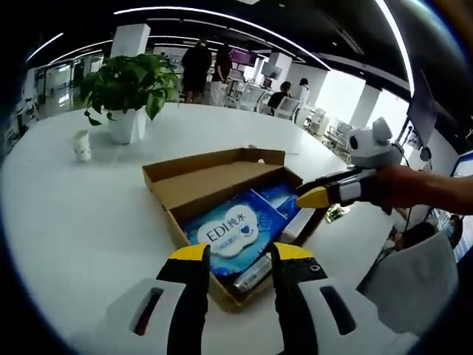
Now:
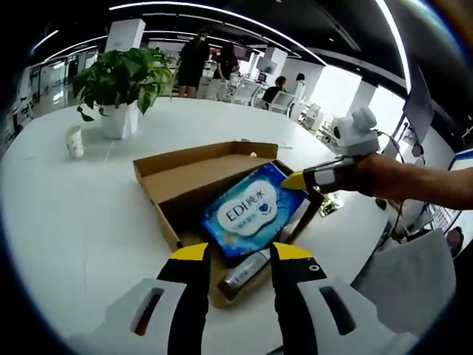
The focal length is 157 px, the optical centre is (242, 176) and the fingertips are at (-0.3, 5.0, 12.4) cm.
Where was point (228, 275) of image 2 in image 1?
[237, 279]
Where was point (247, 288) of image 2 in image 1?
[256, 291]
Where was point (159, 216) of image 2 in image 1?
[170, 221]
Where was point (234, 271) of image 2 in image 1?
[243, 275]
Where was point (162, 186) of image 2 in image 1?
[173, 191]
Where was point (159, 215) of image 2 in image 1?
[170, 221]
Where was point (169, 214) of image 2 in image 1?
[180, 220]
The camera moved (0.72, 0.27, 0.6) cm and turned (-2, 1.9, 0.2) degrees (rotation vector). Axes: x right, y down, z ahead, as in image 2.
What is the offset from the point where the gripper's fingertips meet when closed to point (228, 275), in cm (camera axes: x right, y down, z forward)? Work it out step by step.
In image 1: (237, 279)
Lens distortion: too large to triangulate
Depth ~ 19.4 cm
Right of the camera ~ -2.1 cm
Down from the camera ~ 14.4 cm
Offset = (right, down, depth) - fingertips = (-2.1, 14.4, 19.4) - (-0.3, 5.0, 12.4) = (-1.8, 9.4, 7.0) cm
Between the fingers? no
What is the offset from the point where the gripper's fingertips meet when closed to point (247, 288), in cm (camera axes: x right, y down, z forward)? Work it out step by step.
In image 1: (256, 291)
Lens distortion: too large to triangulate
Depth ~ 19.2 cm
Right of the camera ~ 0.8 cm
Down from the camera ~ 16.8 cm
Offset = (right, down, depth) - fingertips = (0.8, 16.8, 19.2) - (-0.3, 5.0, 12.4) = (1.1, 11.8, 6.8) cm
Between the fingers? no
